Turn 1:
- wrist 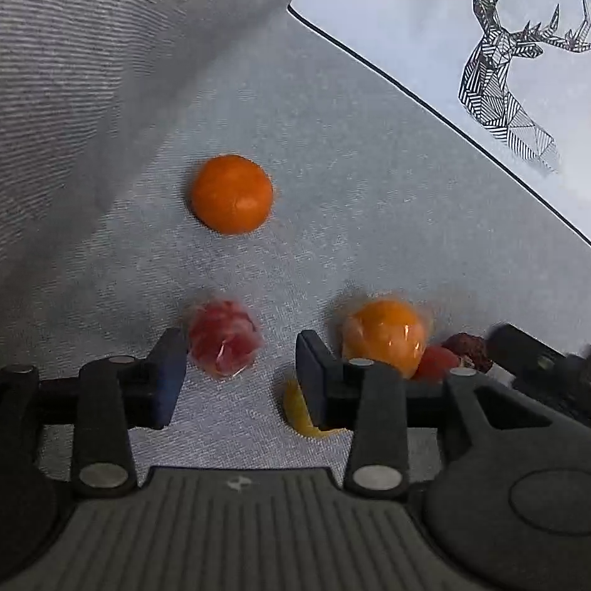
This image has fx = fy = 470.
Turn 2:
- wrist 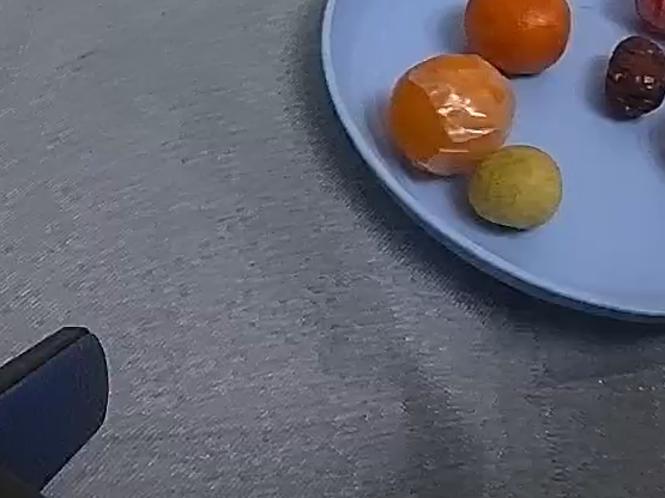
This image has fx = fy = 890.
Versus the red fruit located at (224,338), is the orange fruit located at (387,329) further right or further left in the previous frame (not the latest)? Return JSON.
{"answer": "right"}
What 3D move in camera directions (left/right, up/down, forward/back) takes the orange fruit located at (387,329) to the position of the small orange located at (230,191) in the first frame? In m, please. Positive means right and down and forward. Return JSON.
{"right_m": -0.069, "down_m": -0.062, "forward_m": 0.014}
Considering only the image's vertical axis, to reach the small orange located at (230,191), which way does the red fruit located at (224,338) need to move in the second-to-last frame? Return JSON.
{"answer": "up"}
